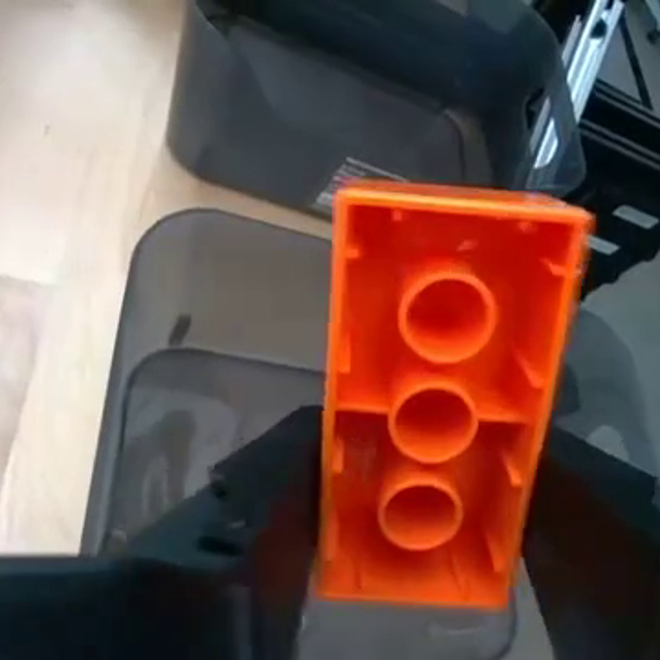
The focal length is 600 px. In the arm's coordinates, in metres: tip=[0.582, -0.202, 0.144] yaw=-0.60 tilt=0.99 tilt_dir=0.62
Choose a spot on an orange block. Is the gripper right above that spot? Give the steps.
Orange block: at (457, 257)
Spot straight below the gripper: (421, 439)
Gap right in the picture ≈ -0.016 m, ignoring height (the point only appears right of the landing spot because of the viewpoint)
Gap up in the picture ≈ 0.011 m
Picture right, in the arm's axes = (cos(yaw), sin(yaw)) = (cos(-0.60), sin(-0.60)) = (0.825, -0.565)
Picture up, in the arm's axes = (-sin(yaw), cos(yaw)) = (0.565, 0.825)
Move = gap right * picture right + gap up * picture up = -0.016 * (0.825, -0.565) + 0.011 * (0.565, 0.825) = (-0.007, 0.018) m
New position = tip + move = (0.582, -0.202) + (-0.007, 0.018) = (0.575, -0.184) m
Distance to move = sqrt((-0.007)^2 + 0.018^2) = 0.019 m
Lined up (within 0.02 m)? 0.019 < 0.02, so yes
